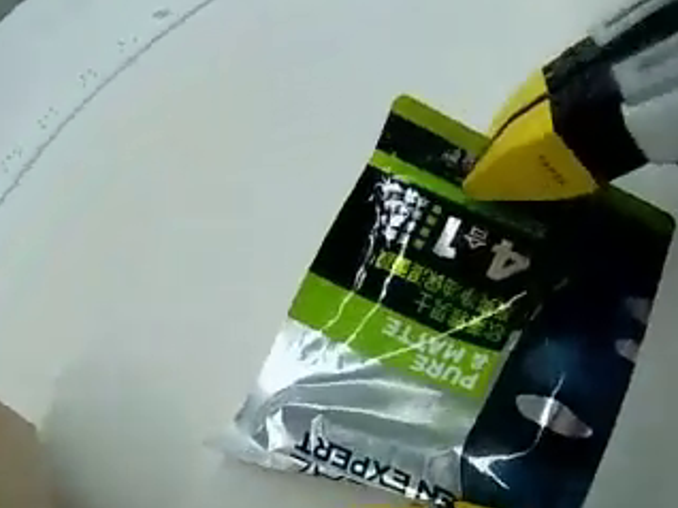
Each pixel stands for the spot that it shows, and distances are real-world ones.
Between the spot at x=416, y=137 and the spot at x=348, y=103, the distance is 78 mm.
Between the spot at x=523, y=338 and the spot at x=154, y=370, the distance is 142 mm.
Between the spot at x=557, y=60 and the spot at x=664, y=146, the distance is 60 mm.
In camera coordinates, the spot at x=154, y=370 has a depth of 168 mm.
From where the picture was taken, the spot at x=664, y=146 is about 88 mm away.
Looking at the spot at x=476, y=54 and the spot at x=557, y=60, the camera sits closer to the spot at x=557, y=60.
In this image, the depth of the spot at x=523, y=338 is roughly 137 mm.
